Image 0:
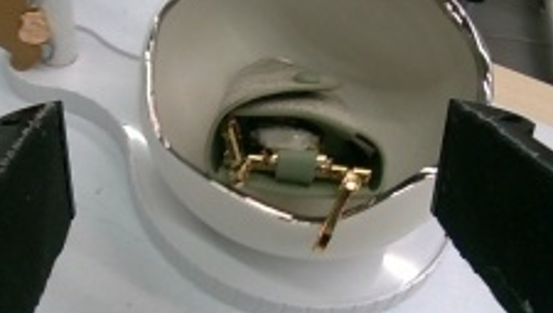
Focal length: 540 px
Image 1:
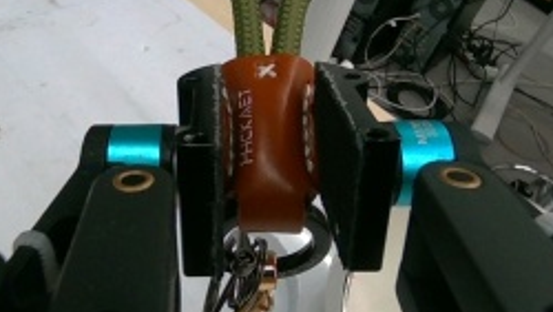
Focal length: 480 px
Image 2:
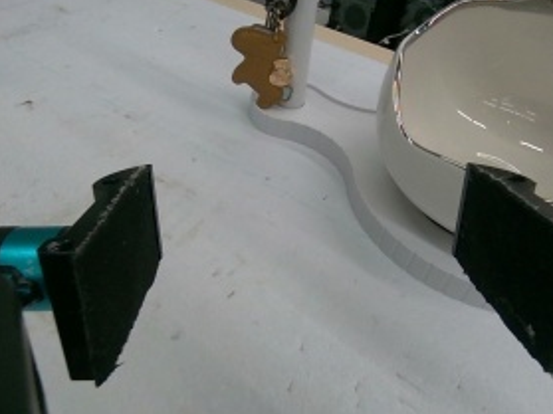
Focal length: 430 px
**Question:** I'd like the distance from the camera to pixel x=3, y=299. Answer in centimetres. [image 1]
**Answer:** Close to 5.4 centimetres.

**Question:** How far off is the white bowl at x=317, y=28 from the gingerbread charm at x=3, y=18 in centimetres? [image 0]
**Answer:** approx 15.3 centimetres

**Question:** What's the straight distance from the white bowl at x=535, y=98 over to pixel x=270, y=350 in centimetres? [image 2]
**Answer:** About 20.4 centimetres, straight-line.

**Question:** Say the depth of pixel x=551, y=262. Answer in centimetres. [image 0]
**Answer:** 8.6 centimetres, roughly.

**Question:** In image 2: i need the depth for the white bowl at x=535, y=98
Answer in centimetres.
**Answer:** Somewhere near 24.6 centimetres.

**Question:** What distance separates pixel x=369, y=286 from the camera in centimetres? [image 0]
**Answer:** Roughly 23.6 centimetres from the viewpoint.

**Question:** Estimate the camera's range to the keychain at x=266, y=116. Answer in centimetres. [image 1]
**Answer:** The keychain at x=266, y=116 sits about 10.1 centimetres away.

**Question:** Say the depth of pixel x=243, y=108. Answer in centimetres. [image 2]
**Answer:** Somewhere near 32.4 centimetres.

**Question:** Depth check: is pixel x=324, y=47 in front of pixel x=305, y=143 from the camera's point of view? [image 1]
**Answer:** no

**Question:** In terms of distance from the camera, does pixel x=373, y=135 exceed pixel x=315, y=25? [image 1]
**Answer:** no

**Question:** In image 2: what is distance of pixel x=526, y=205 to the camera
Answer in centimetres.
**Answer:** Approximately 8.8 centimetres.

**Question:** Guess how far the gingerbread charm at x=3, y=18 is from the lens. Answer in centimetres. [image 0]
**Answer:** About 25.0 centimetres from the camera.

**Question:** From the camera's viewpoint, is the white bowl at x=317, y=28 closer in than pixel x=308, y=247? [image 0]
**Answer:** no

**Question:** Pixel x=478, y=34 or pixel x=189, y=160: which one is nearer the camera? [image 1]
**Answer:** That would be pixel x=189, y=160.

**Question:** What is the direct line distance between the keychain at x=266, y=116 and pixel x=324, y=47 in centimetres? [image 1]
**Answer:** approx 15.8 centimetres

